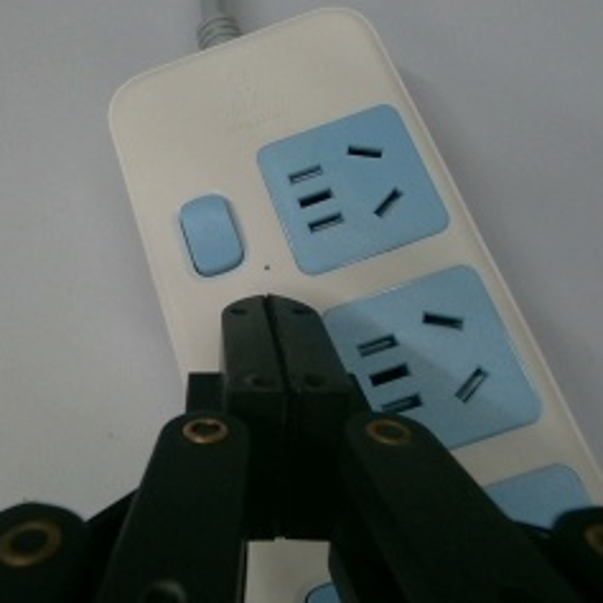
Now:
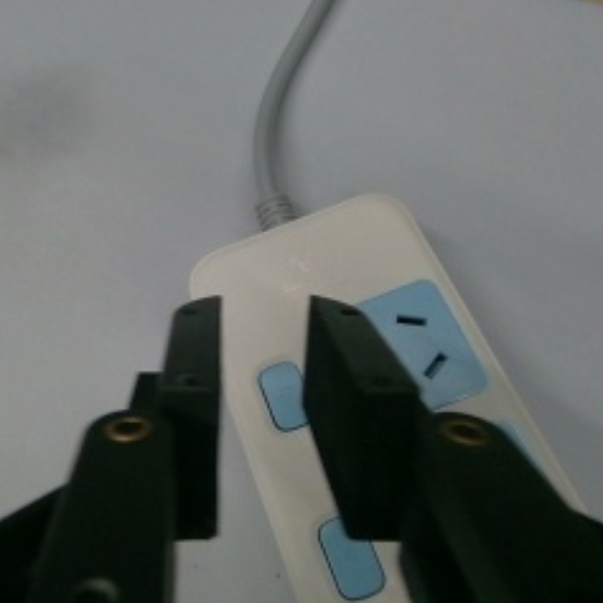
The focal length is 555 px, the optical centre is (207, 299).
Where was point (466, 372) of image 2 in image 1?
[425, 211]
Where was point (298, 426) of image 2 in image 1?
[221, 270]
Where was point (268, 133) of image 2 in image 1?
out of view
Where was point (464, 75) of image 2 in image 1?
out of view
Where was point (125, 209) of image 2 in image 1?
[54, 44]
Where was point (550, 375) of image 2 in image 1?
[526, 234]
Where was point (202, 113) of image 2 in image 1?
out of view
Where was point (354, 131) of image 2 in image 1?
out of view
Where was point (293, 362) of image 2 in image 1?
[223, 198]
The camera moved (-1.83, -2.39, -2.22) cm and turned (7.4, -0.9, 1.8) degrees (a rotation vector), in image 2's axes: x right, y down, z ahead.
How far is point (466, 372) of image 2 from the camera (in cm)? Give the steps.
In image 1: (425, 211)
Lens distortion: small
Without the rotation = (425, 211) rotated by (-7.4, 0.9, -1.8) degrees = (431, 276)
Shift in y = 276 - 372 = -96 px
Pixels from centre = 276 - 299 = -23 px
Depth = (focal length * move down - pixels from centre * move ahead) / shift = (555 * (-2.39) - (-23) * (-2.22)) / (-96) = (-1326.45 - 51.06) / (-96) = -1377.51 / (-96) = 14.3 cm
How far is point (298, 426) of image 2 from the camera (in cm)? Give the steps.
In image 1: (221, 270)
Lens distortion: small
Without the rotation = (221, 270) rotated by (-7.4, 0.9, -1.8) degrees = (230, 341)
Shift in y = 341 - 426 = -85 px
Pixels from centre = 341 - 299 = 42 px
Depth = (focal length * move down - pixels from centre * move ahead) / shift = (555 * (-2.39) - 42 * (-2.22)) / (-85) = (-1326.45 - (-93.24)) / (-85) = -1233.21 / (-85) = 14.5 cm
